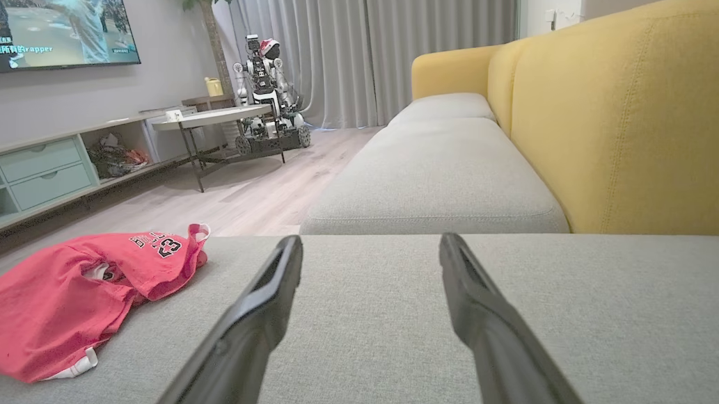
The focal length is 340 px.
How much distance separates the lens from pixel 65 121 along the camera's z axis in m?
2.153

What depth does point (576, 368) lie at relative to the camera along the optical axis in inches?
10.72

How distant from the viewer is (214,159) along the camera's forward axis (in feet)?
8.944

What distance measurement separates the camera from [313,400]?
11.14 inches

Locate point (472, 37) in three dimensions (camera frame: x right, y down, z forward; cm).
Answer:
(106.7, -154.5, 316.7)

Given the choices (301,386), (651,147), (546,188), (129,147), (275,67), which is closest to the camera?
(301,386)

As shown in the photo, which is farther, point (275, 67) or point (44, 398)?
point (275, 67)

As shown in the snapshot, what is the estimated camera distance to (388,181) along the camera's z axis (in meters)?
0.817

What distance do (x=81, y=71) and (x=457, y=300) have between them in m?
2.974

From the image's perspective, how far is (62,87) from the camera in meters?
2.134

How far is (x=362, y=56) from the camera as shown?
3520 millimetres

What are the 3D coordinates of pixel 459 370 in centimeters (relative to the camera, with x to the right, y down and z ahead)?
(8.2, 13.7, 28.6)

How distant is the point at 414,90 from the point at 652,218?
7.918ft

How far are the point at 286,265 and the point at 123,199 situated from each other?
2.674 meters

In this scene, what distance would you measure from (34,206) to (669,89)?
251.7 cm

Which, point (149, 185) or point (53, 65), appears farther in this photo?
point (149, 185)

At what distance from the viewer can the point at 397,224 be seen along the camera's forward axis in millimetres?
701

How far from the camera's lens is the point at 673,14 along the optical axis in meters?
0.451

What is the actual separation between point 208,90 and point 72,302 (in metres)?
2.997

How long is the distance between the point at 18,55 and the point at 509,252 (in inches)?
104.96

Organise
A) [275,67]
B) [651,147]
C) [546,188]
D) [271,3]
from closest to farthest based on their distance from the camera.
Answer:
[651,147] < [546,188] < [275,67] < [271,3]

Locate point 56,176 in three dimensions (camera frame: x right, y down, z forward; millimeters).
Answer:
(-1658, -140, 1876)

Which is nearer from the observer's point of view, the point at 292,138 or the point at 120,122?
the point at 120,122
